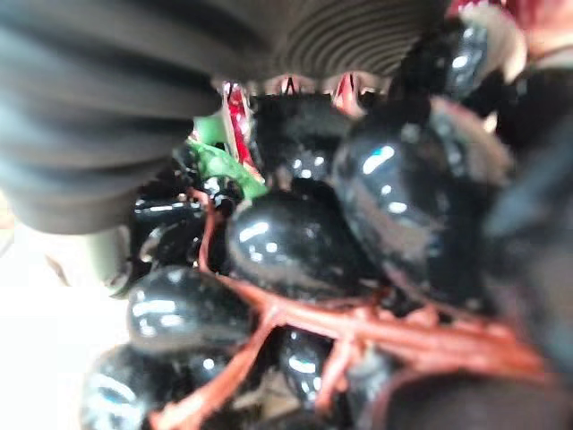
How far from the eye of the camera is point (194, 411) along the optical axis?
0.07 meters

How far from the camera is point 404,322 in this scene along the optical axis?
0.06 meters

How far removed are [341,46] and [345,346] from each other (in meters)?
0.07

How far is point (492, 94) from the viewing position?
0.229 ft

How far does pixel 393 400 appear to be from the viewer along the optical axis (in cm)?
5.8

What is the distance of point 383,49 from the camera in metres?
0.07

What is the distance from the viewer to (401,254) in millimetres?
55

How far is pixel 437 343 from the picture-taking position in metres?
0.06

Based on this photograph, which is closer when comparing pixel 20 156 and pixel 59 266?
pixel 20 156

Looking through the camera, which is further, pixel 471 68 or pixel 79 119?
pixel 471 68

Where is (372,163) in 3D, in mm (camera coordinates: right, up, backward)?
(19, 12, -53)

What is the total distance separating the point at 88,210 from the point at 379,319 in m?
0.07

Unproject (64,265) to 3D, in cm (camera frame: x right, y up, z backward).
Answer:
(-5.4, -1.0, -7.4)

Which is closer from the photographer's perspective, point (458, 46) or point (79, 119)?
point (79, 119)

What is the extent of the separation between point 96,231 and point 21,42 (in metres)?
0.04

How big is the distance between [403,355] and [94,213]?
0.07 metres

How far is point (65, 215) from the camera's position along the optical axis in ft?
0.20
